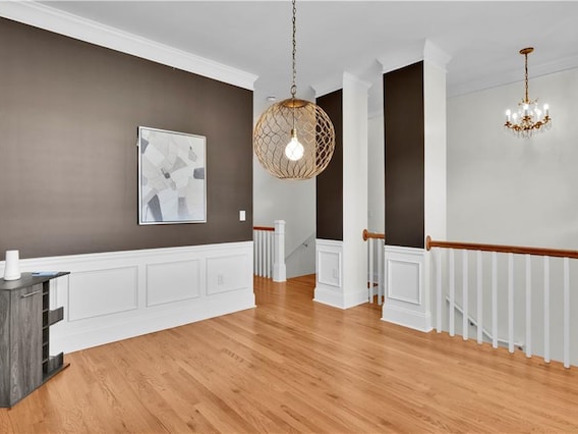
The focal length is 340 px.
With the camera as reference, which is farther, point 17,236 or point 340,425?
point 17,236

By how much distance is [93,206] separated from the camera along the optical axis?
10.0ft

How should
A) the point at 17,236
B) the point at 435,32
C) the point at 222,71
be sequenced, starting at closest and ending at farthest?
the point at 17,236 < the point at 435,32 < the point at 222,71

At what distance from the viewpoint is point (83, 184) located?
300 centimetres

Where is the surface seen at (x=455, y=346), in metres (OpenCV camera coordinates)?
(1.52, 1.18, 3.08)

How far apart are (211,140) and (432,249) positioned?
2.74m

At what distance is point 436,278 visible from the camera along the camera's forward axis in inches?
142

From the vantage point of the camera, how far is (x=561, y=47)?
357 centimetres

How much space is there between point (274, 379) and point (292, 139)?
1.70 metres

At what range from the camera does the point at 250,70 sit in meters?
4.08

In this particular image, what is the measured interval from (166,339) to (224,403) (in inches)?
51.7

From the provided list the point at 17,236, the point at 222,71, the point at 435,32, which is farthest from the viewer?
the point at 222,71

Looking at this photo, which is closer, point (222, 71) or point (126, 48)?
point (126, 48)

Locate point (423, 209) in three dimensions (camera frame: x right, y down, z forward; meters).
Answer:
(1.42, -0.08, 3.55)

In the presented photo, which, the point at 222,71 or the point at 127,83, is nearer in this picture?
the point at 127,83

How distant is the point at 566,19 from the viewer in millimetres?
3049

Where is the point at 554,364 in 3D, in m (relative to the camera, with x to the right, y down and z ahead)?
(2.14, 1.19, 2.74)

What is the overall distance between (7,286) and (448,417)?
115 inches

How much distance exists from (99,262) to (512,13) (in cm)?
429

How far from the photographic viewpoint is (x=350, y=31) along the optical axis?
3.20 meters

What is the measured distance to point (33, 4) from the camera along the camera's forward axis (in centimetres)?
269

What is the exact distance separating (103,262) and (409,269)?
3093 mm

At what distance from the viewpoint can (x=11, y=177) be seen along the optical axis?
2648mm
